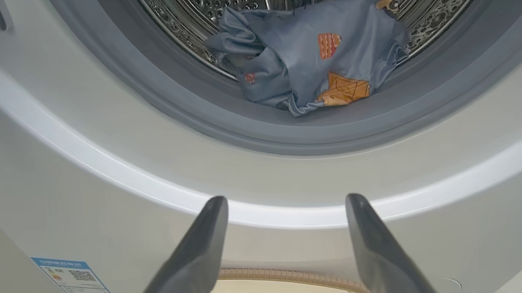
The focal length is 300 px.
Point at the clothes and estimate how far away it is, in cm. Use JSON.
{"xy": [311, 57], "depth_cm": 23.8}
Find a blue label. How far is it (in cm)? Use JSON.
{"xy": [73, 279], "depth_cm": 38.7}
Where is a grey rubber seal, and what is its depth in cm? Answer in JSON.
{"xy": [163, 88], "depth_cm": 21.9}
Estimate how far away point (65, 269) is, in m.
0.370
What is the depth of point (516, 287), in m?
0.485
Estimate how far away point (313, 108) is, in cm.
25.7
